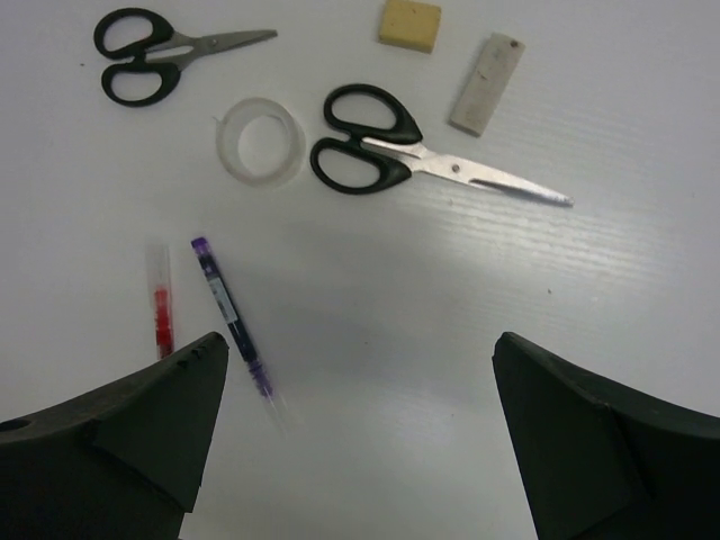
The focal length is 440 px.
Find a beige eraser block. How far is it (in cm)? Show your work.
Position in the image: (411, 23)
Endpoints: (383, 18), (438, 30)
Size in pixels = √((438 − 383)² + (30 − 18)²) = 56 px
True size ≈ 3.2 cm
Distance = focal length × true size / size in pixels = 440 × 3.2 / 56 = 25.1 cm
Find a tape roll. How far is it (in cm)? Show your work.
Position in the image: (251, 109)
Endpoints: (260, 98), (260, 186)
Size in pixels = 186 − 98 = 88 px
True size ≈ 5.4 cm
Distance = focal length × true size / size in pixels = 440 × 5.4 / 88 = 27.0 cm
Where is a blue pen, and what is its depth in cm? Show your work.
Position in the image: (228, 309)
Endpoints: (197, 238), (270, 401)
Size in pixels = √((270 − 197)² + (401 − 238)²) = 179 px
True size ≈ 11.6 cm
Distance = focal length × true size / size in pixels = 440 × 11.6 / 179 = 28.5 cm
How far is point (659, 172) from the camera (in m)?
0.250
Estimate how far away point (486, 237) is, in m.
0.265
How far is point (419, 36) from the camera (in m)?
0.248
